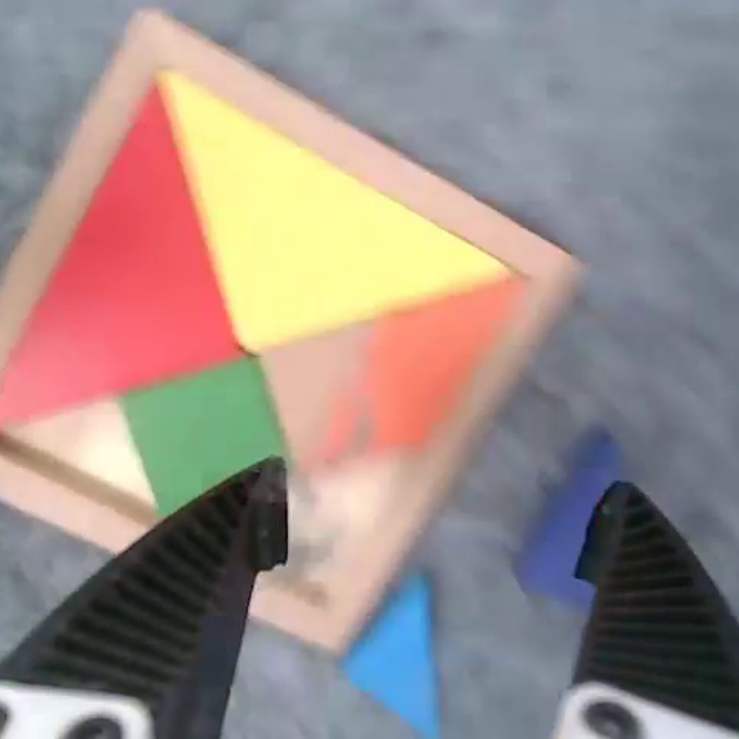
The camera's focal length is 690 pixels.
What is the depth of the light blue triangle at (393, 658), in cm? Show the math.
True size ≈ 2.6 cm
Edge pixels: (342, 663), (431, 656)
Size in pixels = √((431 - 342)² + (663 - 656)²) = 89 px
Depth = focal length · true size / size in pixels = 690 · 2.6 / 89 = 20.2 cm
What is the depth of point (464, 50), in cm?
17.3
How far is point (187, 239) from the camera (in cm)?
17.2
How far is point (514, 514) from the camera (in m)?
0.19
